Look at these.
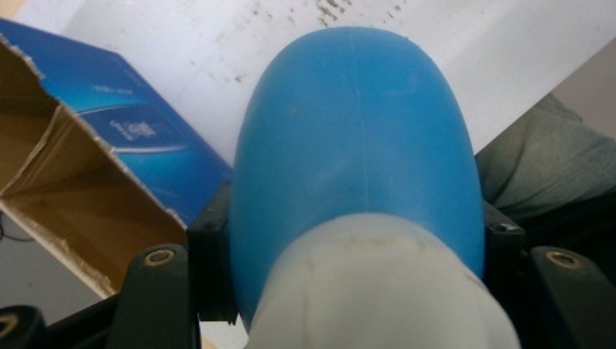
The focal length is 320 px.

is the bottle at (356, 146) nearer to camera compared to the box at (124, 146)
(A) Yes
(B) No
(A)
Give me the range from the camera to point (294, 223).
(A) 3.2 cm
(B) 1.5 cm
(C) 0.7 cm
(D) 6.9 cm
(D)
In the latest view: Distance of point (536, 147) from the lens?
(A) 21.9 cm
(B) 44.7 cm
(B)
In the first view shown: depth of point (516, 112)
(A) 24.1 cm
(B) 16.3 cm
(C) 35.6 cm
(C)
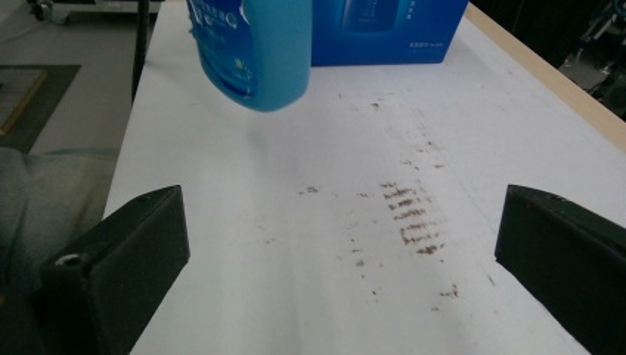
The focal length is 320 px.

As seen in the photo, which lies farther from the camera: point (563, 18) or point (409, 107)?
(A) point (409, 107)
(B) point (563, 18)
(B)
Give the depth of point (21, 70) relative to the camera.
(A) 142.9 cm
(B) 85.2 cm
(A)
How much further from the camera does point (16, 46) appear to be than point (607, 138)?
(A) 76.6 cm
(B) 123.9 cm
(B)
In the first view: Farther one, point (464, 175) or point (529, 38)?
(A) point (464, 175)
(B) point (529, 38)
(B)
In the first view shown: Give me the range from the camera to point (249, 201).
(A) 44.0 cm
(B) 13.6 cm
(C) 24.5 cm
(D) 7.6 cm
(D)
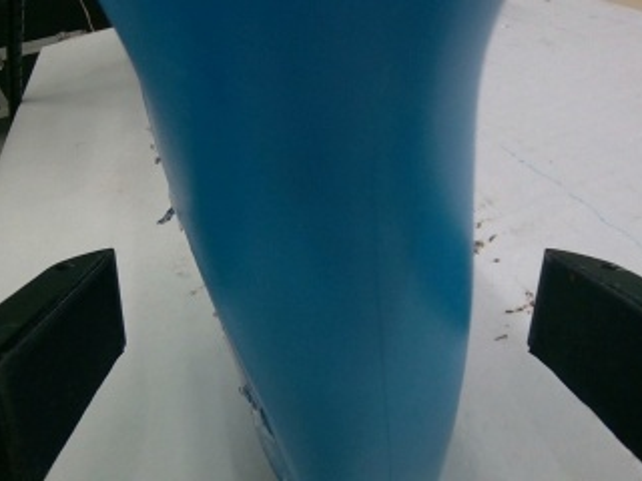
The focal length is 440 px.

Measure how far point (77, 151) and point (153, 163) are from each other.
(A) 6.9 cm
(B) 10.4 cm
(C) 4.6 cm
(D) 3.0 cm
(A)
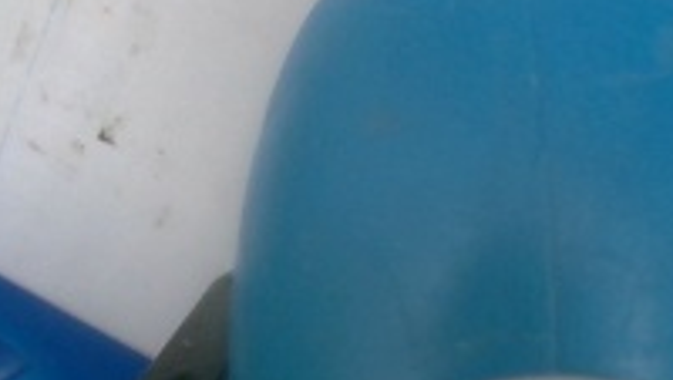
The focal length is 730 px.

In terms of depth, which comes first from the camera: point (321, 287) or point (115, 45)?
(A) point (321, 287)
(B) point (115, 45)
(A)
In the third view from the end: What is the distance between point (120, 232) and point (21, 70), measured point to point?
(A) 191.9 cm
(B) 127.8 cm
(A)
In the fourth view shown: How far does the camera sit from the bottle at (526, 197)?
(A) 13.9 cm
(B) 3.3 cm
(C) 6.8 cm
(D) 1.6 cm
(C)
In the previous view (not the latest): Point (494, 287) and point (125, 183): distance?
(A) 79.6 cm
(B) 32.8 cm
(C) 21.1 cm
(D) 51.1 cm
(C)
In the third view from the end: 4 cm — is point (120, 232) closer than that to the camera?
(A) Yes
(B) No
(B)
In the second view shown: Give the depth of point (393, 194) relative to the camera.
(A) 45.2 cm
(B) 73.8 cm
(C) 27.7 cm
(C)
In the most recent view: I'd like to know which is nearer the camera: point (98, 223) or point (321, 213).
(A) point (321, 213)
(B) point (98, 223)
(A)
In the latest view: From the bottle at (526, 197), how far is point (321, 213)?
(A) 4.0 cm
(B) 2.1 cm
(B)
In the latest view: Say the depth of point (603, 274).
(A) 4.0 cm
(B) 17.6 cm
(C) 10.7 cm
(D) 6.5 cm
(D)
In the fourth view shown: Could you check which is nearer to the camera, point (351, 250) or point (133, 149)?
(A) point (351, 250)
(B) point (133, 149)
(A)
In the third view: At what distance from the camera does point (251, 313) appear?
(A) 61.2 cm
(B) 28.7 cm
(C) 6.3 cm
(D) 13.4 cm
(C)
